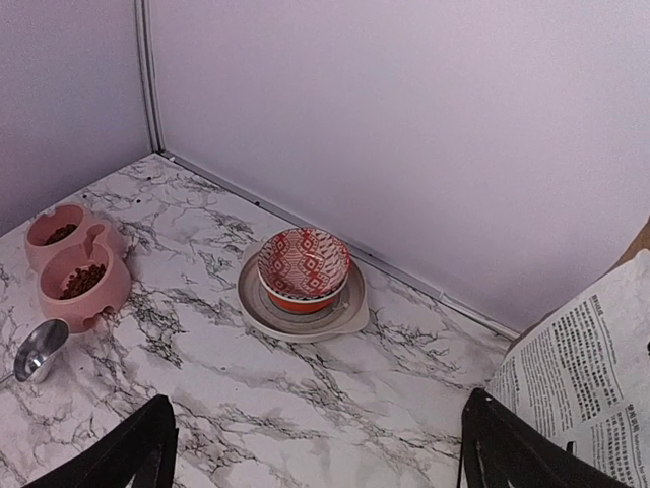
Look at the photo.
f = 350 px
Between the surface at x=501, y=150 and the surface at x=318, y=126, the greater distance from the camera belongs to the surface at x=318, y=126.
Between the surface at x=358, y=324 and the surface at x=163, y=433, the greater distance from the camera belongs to the surface at x=358, y=324.
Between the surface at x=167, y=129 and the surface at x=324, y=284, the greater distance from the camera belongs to the surface at x=167, y=129.
